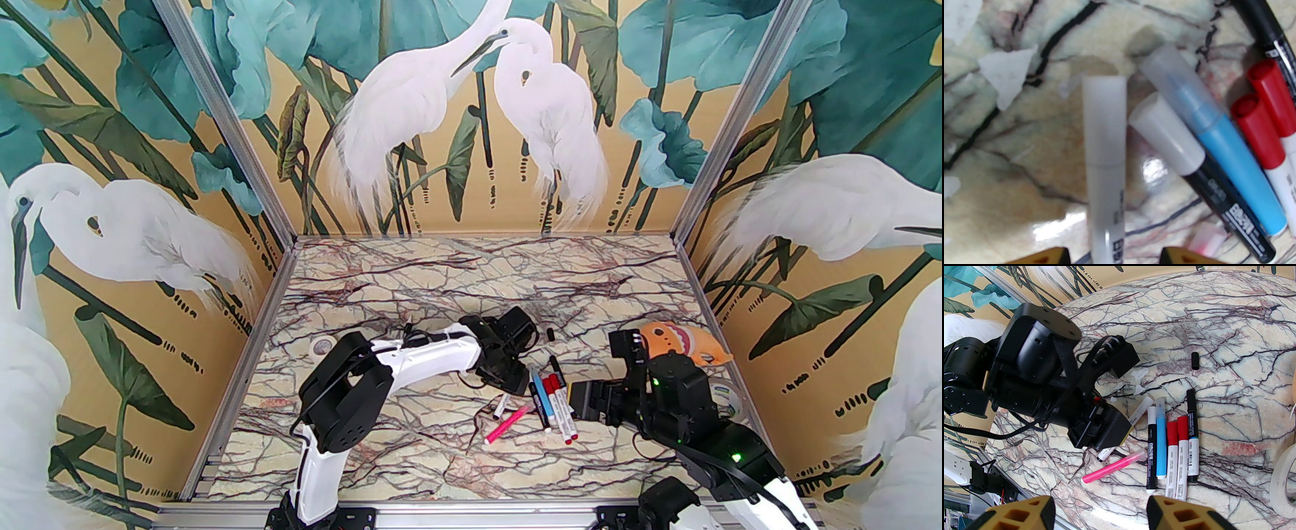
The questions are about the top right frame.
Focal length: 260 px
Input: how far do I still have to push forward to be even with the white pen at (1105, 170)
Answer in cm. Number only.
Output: 1.3
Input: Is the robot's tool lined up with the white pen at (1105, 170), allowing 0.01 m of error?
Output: no
